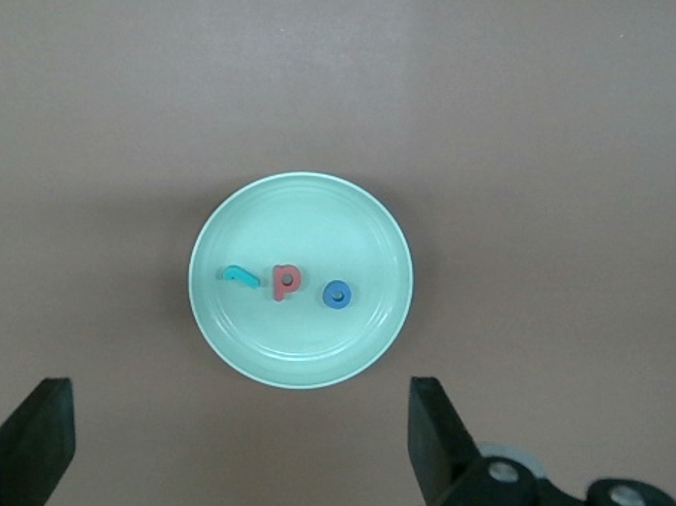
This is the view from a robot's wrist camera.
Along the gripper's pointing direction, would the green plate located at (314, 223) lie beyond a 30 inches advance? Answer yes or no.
no
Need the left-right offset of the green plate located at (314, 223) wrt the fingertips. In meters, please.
right 0.042 meters
